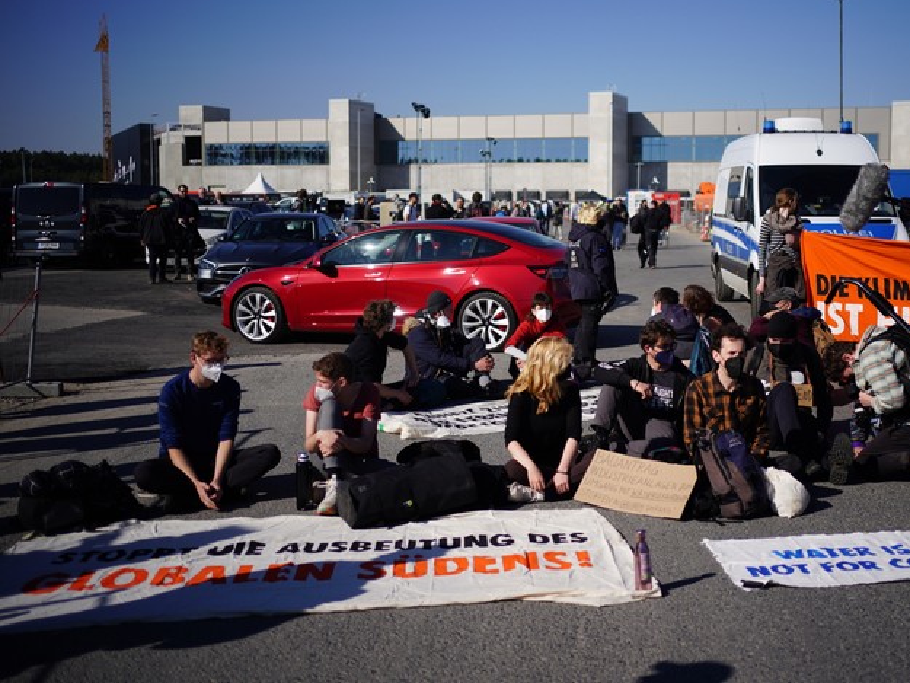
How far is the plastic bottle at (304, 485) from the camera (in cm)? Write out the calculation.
Edge pixels: (304, 453), (304, 511)
Physical size ≈ 35.3 cm
Apparent size = 511 − 453 = 58 px
Focal length ≈ 1000 px
Depth = focal length × physical size ÷ apparent size = 1000 × 35.3 ÷ 58 = 608.6 cm
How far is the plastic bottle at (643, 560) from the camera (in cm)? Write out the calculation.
Edge pixels: (641, 529), (644, 591)
Physical size ≈ 30.1 cm
Apparent size = √((644 − 641)² + (591 − 529)²) = 62 px
Depth = focal length × physical size ÷ apparent size = 1000 × 30.1 ÷ 62 = 485.5 cm
